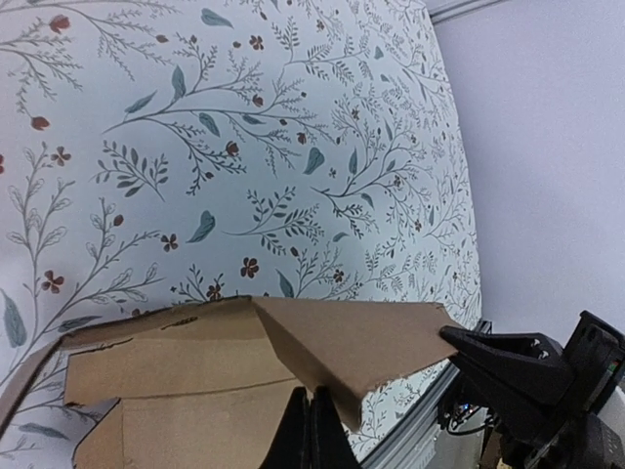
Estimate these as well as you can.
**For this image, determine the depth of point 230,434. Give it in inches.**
Roughly 9.0 inches.

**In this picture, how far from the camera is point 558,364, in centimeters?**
The depth is 12.6 centimeters.

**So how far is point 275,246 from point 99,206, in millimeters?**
That's roughly 144 millimeters.

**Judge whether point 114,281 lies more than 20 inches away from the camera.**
No

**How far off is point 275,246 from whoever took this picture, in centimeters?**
Somewhere near 27.6 centimeters.

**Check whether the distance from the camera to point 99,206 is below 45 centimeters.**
Yes

